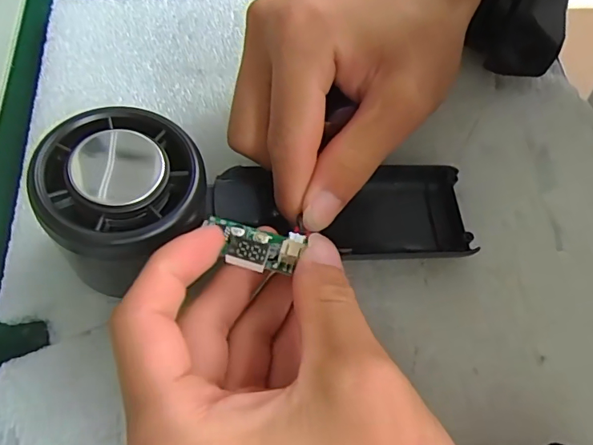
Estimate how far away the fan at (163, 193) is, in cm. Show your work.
Endpoints: (36, 218), (455, 167)
Real size ≈ 15.9 cm
Apparent size = √((455 - 36)² + (218 - 167)²) = 422 px
Focal length ≈ 480 px
Depth = focal length × real size / apparent size = 480 × 15.9 / 422 = 18.1 cm
